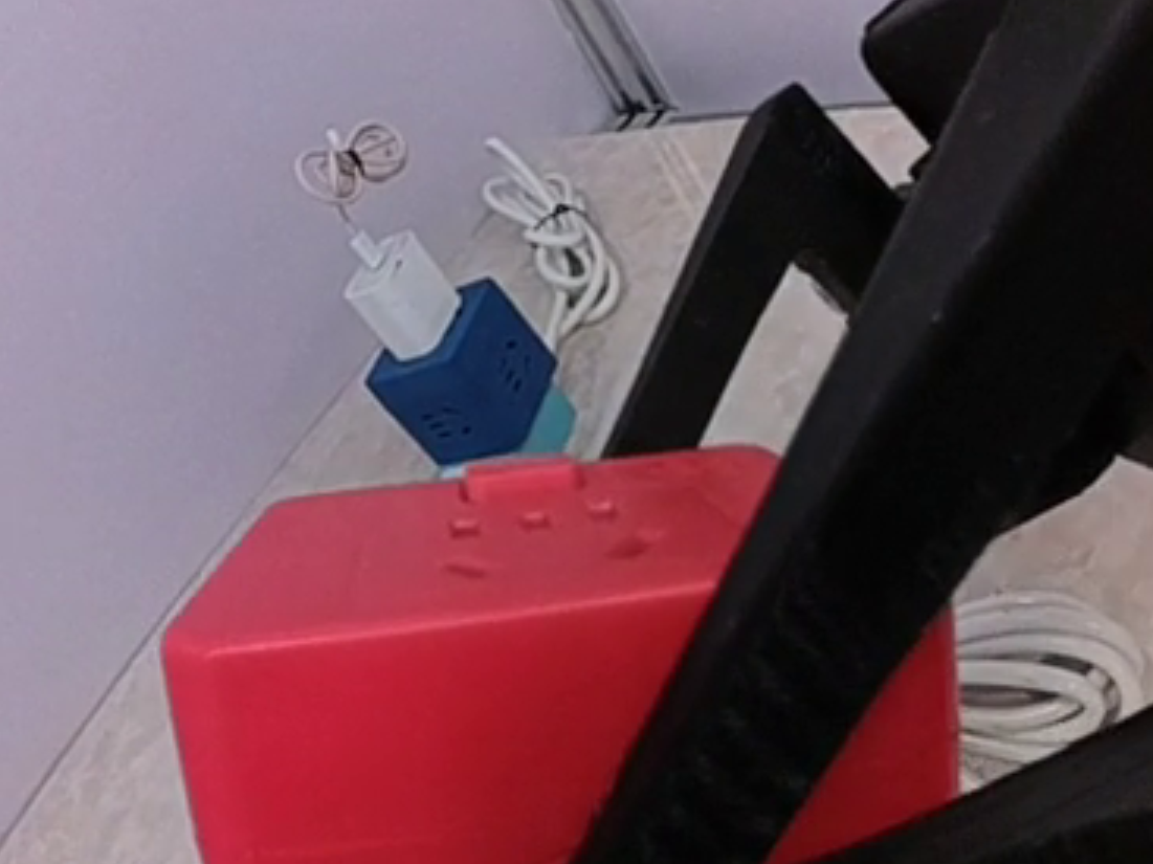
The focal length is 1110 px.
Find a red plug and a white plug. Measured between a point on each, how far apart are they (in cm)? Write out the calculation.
Red plug: at (416, 673), depth ≈ 7.1 cm
White plug: at (403, 296), depth ≈ 48.8 cm
Gap across the image ≈ 12.5 cm
Depth gap = 48.8 - 7.1 = 41.7 cm
Distance = √(gap across the image² + depth gap²) = √(12.5² + 41.7²) = 43.5 cm
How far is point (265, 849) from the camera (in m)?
0.07
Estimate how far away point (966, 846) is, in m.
0.07
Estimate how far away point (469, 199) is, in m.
0.78
